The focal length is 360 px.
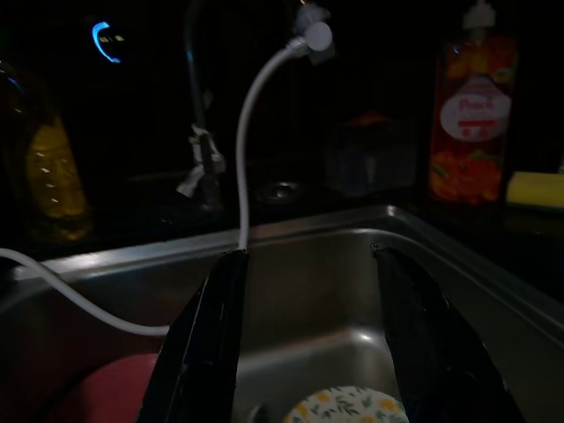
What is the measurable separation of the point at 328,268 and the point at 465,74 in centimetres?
30.0

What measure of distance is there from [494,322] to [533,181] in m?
0.204

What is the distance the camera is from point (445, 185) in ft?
1.524

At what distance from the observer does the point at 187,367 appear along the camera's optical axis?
6.3 cm

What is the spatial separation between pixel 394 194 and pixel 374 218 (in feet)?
0.180

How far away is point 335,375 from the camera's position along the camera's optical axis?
19.06 inches

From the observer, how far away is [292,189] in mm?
544

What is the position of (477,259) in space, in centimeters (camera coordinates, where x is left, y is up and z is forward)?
(-21.0, -6.0, 37.7)

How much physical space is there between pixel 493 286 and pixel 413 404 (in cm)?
32.9

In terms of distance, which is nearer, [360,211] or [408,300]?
[408,300]

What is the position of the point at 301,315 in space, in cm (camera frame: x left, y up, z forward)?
(-3.0, -16.2, 51.5)

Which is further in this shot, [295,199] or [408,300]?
[295,199]

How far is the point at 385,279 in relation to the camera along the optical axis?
0.102m

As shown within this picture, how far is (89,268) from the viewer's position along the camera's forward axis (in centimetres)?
44.0

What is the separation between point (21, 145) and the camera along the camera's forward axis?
439mm

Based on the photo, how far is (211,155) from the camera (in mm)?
450

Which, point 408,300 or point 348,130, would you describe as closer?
point 408,300
